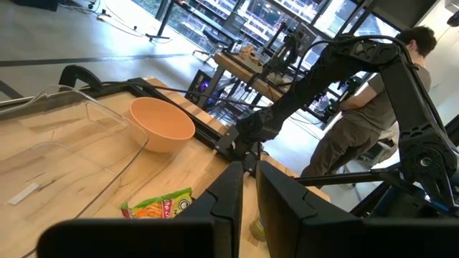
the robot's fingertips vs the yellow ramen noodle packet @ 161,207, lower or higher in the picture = higher
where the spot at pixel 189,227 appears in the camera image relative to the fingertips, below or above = below
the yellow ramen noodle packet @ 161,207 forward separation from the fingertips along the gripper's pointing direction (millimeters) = 202
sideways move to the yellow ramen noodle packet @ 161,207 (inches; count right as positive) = -4.7
